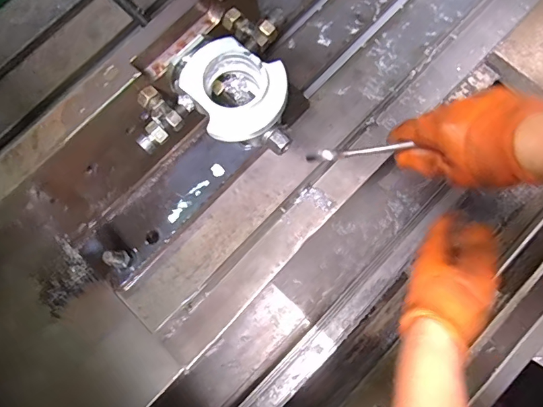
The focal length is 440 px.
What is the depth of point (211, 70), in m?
0.448
